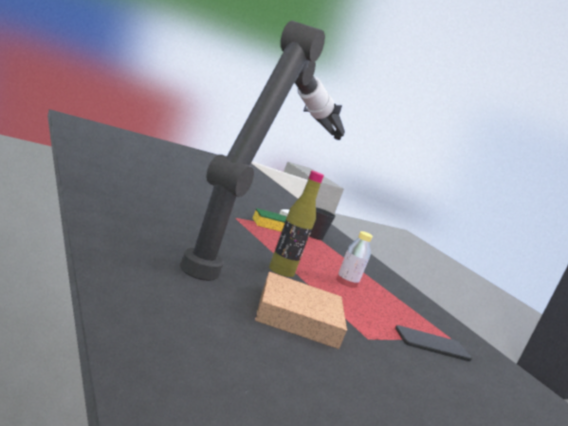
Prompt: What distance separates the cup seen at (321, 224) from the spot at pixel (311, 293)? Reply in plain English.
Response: Straight-line distance, the cup seen at (321, 224) to the spot at pixel (311, 293): 1.8ft.

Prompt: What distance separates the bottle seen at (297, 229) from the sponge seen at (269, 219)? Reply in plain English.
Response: Straight-line distance, the bottle seen at (297, 229) to the sponge seen at (269, 219): 1.1ft.

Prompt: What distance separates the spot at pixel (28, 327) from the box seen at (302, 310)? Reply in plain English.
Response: Straight-line distance, the spot at pixel (28, 327) to the box seen at (302, 310): 5.8ft.

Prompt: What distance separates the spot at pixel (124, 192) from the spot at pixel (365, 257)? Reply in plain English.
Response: Straight-line distance, the spot at pixel (124, 192) to the spot at pixel (365, 257): 2.0ft.

